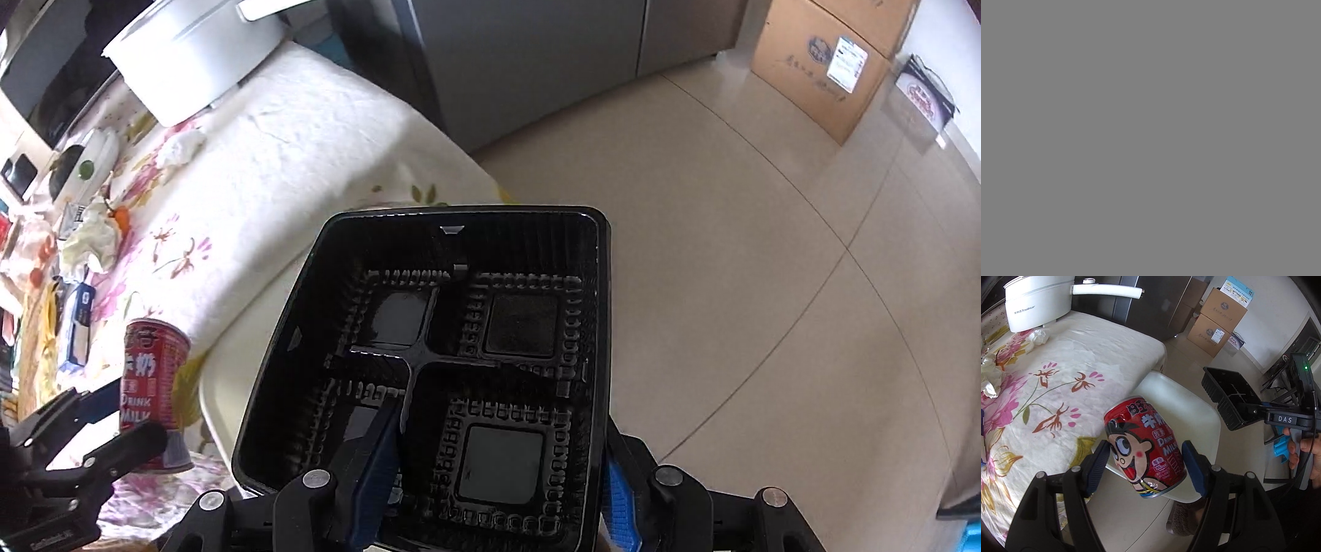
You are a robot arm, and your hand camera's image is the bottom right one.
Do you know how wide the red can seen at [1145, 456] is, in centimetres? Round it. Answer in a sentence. The estimated width of the red can seen at [1145, 456] is 6 cm.
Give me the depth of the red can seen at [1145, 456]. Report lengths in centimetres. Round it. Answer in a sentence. The red can seen at [1145, 456] lies at roughly 9 cm from the camera.
